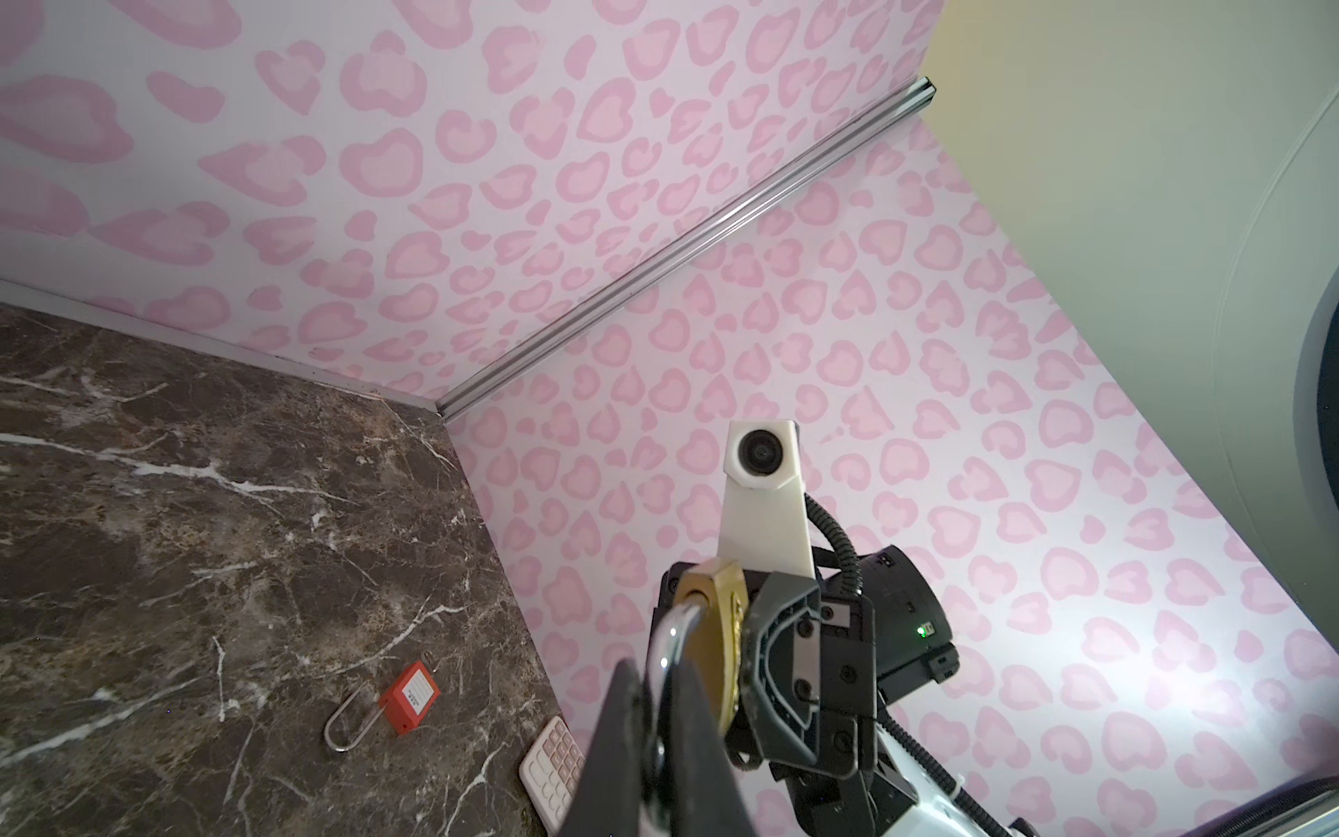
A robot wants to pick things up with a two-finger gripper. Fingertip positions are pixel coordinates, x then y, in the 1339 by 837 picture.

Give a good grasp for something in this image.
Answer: [[367, 686], [437, 713]]

